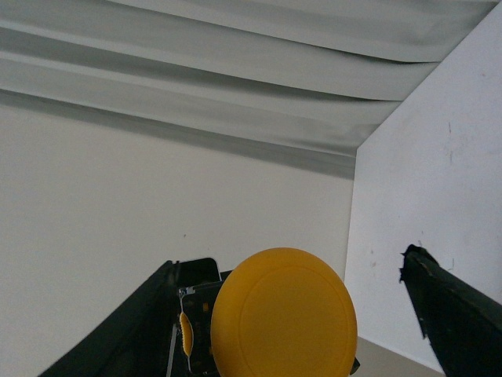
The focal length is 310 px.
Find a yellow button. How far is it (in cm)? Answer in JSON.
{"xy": [283, 321], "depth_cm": 7.6}
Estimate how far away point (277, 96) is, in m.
0.672
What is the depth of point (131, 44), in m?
0.563
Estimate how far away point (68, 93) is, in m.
0.793
